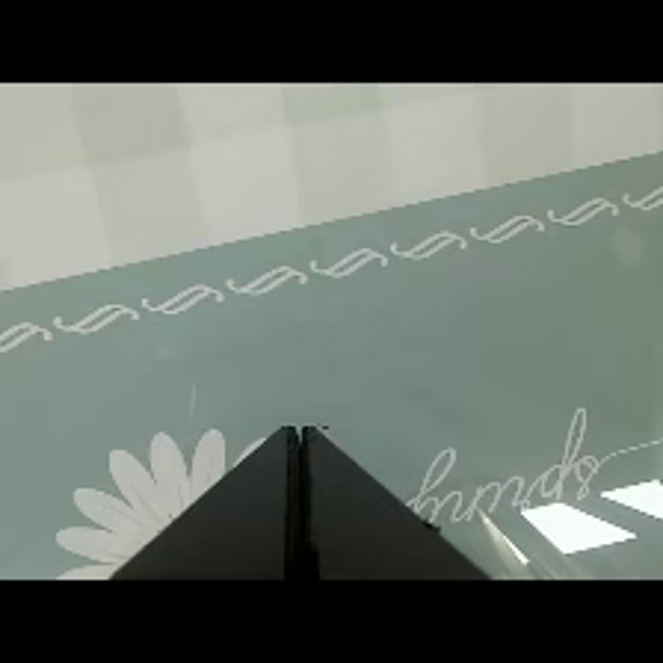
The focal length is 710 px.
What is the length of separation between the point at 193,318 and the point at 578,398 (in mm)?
178

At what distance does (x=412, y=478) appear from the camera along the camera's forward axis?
1.057 ft

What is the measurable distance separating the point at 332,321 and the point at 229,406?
0.057 m

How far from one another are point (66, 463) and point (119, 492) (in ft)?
0.083

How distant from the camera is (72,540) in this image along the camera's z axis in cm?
30.2

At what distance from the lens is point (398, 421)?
1.034ft

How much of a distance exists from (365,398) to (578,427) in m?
0.103

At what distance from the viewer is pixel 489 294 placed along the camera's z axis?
30.9 cm

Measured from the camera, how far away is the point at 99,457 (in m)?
0.296

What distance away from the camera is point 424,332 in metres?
0.309

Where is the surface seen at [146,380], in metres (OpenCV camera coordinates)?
(-0.067, 0.015, 0.293)

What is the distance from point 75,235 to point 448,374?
16.7 cm

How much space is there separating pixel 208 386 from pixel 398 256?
0.096 metres

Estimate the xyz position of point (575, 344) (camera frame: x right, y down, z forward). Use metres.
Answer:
(0.120, 0.001, 0.321)

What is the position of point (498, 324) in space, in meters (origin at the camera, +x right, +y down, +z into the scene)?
(0.084, -0.008, 0.313)

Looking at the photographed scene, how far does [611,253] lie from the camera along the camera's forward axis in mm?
315

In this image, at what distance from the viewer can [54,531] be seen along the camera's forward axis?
0.983 ft

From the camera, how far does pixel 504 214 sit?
303 millimetres
